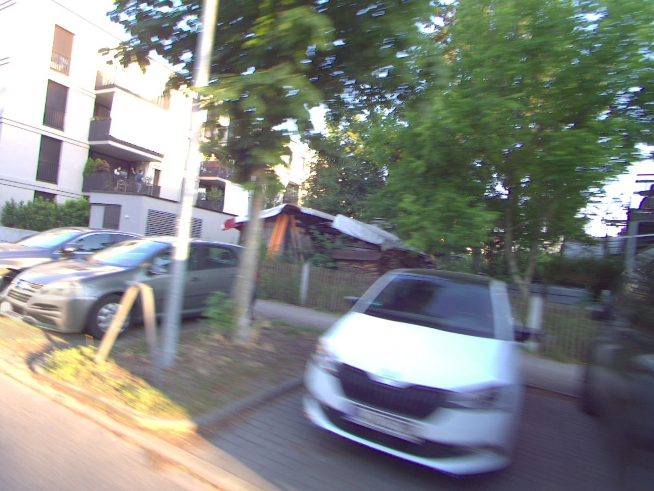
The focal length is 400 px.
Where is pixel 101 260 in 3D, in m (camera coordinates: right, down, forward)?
(-3.57, 0.23, 6.27)

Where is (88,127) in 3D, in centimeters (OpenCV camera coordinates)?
(-1399, -664, 2342)

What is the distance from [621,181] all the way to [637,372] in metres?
6.98

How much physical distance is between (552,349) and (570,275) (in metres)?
4.94

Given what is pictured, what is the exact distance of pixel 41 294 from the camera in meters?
5.12

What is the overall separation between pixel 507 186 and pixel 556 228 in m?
2.57

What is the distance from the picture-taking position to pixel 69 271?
5564 millimetres

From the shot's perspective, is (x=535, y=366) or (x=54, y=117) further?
(x=54, y=117)

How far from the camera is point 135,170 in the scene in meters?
26.6

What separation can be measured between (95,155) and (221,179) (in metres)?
8.49

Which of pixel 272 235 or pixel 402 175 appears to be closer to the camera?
pixel 402 175

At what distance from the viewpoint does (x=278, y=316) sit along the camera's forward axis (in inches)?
336

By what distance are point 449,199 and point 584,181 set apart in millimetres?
2722

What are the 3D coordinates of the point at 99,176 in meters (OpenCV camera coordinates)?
(-13.02, -3.78, 22.76)

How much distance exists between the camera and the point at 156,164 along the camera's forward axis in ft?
90.7

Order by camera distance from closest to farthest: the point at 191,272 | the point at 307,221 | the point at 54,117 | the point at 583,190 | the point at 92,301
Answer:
the point at 92,301
the point at 191,272
the point at 583,190
the point at 307,221
the point at 54,117

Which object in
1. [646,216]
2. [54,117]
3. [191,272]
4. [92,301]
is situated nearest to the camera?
[92,301]

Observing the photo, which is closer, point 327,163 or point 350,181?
point 327,163

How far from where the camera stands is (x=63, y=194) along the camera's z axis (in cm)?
2237

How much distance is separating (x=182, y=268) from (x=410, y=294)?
10.7ft

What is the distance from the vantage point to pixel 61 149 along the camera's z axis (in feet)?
73.0

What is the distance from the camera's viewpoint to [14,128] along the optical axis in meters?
20.2

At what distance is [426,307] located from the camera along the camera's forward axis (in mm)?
5065
